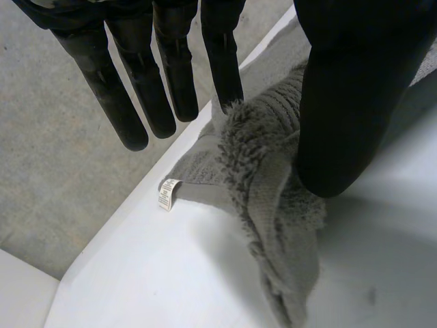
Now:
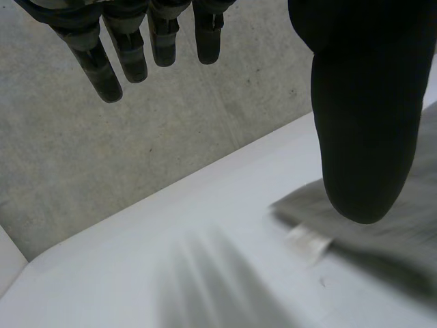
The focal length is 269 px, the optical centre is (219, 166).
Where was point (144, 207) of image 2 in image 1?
[146, 183]
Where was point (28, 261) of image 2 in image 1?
[59, 280]
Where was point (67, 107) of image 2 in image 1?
[26, 117]
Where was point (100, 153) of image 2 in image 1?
[80, 150]
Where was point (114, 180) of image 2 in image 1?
[106, 172]
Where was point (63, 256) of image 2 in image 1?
[89, 258]
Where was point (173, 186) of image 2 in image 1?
[166, 155]
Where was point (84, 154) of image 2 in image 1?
[65, 158]
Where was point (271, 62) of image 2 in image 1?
out of view
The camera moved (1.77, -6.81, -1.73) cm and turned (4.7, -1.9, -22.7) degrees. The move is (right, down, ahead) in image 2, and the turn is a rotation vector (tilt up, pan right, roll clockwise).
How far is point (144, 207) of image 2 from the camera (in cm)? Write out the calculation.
Same point in image 1: (146, 183)
Lens distortion: small
With the camera's turn undone = (146, 183) rotated by (-4.7, 1.9, 22.7) degrees = (150, 177)
Shift in y = 177 − 207 = -30 px
Pixels from centre = 177 − 166 = 11 px
Depth = (focal length × move down − pixels from centre × move ahead) / shift = (269 × (-6.81) − 11 × (-1.73)) / (-30) = (-1831.89 − (-19.03)) / (-30) = -1812.86 / (-30) = 60.4 cm
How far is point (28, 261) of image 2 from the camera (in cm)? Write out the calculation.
Same point in image 1: (59, 280)
Lens distortion: small
With the camera's turn undone = (59, 280) rotated by (-4.7, 1.9, 22.7) degrees = (31, 233)
Shift in y = 233 − 261 = -28 px
Pixels from centre = 233 − 166 = 67 px
Depth = (focal length × move down − pixels from centre × move ahead) / shift = (269 × (-6.81) − 67 × (-1.73)) / (-28) = (-1831.89 − (-115.91)) / (-28) = -1715.98 / (-28) = 61.3 cm
